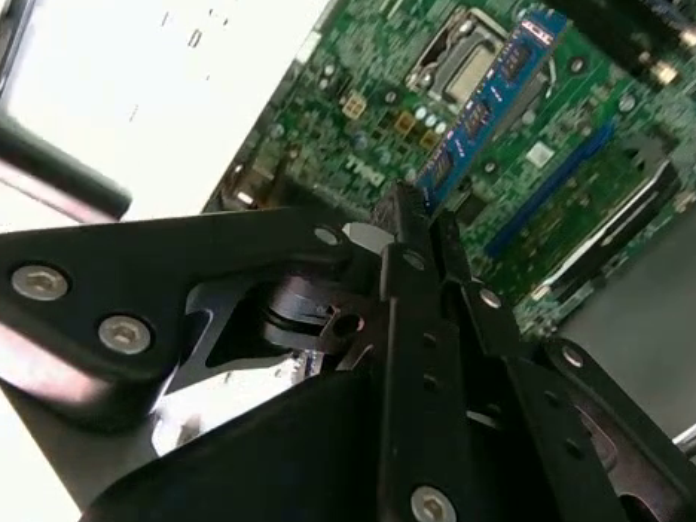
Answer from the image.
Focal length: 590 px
deeper of the spot at pixel x=440, y=411 and the green motherboard at x=391, y=79	The green motherboard at x=391, y=79
viewer distance to the ram at x=495, y=92	152 mm
the spot at pixel x=634, y=156 or the spot at pixel x=658, y=249 in front	The spot at pixel x=634, y=156
the spot at pixel x=92, y=43 distance from viewpoint	195 mm
the spot at pixel x=263, y=521 distance from lens	63 mm
the ram at x=495, y=92 → the green motherboard at x=391, y=79 length	195 mm
the spot at pixel x=626, y=265 depth from viewpoint	392 mm
